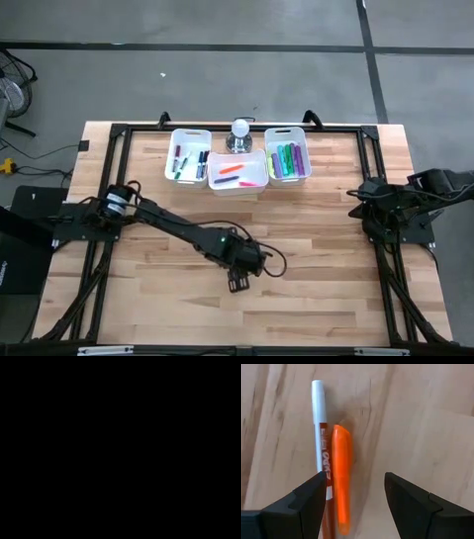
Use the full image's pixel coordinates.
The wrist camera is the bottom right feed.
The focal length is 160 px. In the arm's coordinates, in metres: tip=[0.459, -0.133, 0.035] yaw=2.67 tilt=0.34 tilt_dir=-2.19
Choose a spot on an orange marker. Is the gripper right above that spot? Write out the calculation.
Orange marker: pixel (342, 480)
Spot straight below the gripper: (355, 475)
Error right in the picture ≈ -0.011 m
Error up in the picture ≈ -0.002 m
Picture right, in the arm's axes = (cos(yaw), sin(yaw)) = (cos(2.67), sin(2.67)) = (-0.891, 0.454)
Picture up, in the arm's axes = (-sin(yaw), cos(yaw)) = (-0.454, -0.891)
Move = error right · picture right + error up · picture up = -0.011 · (-0.891, 0.454) + (-0.002) · (-0.454, -0.891) = (0.011, -0.003) m
Target = tip + move = (0.459, -0.133) + (0.011, -0.003) = (0.470, -0.136) m
Distance to move = √(0.011² + (-0.003)²) = 0.011 m
Lined up (within 0.02 m)? 0.011 < 0.02, so yes
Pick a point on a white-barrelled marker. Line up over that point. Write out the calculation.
White-barrelled marker: pixel (320, 427)
Spot straight below the gripper: (355, 475)
Error right in the picture ≈ -0.028 m
Error up in the picture ≈ 0.037 m
Picture right, in the arm's axes = (cos(yaw), sin(yaw)) = (cos(2.67), sin(2.67)) = (-0.891, 0.454)
Picture up, in the arm's axes = (-sin(yaw), cos(yaw)) = (-0.454, -0.891)
Move = error right · picture right + error up · picture up = -0.028 · (-0.891, 0.454) + 0.037 · (-0.454, -0.891) = (0.008, -0.046) m
Target = tip + move = (0.459, -0.133) + (0.008, -0.046) = (0.467, -0.179) m
Distance to move = √(0.008² + (-0.046)²) = 0.047 m
Lined up to begin with (within 0.02 m)? 0.047 ≥ 0.02, so no
